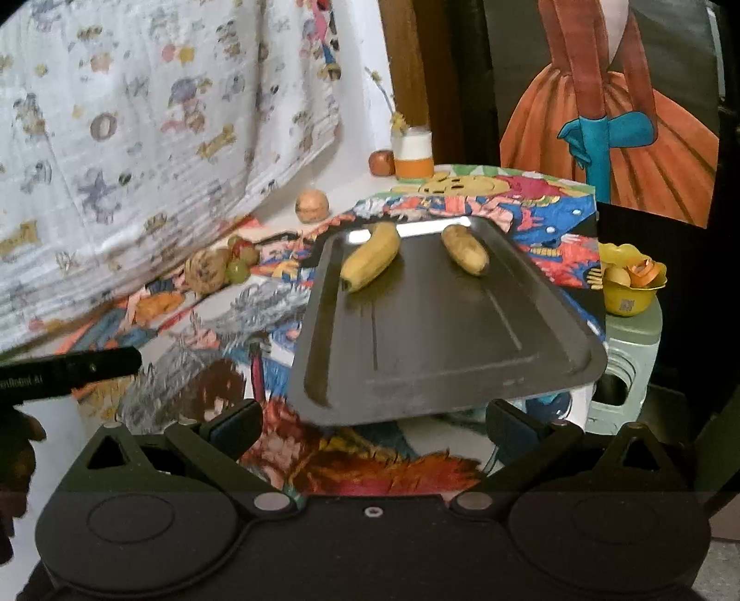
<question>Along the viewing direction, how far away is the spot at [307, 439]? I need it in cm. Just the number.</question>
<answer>19.1</answer>
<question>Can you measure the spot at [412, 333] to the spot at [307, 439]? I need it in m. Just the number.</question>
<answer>0.112</answer>
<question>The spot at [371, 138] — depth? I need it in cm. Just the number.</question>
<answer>71.5</answer>
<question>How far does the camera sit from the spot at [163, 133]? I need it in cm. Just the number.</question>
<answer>33.1</answer>
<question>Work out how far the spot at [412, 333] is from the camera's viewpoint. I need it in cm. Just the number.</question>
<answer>25.8</answer>
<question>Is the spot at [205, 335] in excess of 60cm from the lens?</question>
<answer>no</answer>
